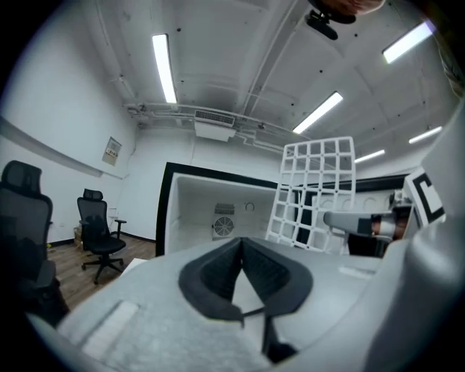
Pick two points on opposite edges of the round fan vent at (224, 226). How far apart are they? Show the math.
True span: about 8.2 cm
Edge pixels: (214, 226), (233, 226)
Apparent span = 233 - 214 = 19 px
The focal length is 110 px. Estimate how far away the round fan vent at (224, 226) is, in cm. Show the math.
Distance from the camera = focal length * true span / apparent span = 110 * 8.2 / 19 = 47.5 cm
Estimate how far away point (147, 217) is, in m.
2.27
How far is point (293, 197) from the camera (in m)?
0.35
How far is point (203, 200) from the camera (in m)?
0.44
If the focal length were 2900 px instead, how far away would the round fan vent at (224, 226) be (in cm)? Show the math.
Distance from the camera = focal length * true span / apparent span = 2900 * 8.2 / 19 = 1251.6 cm
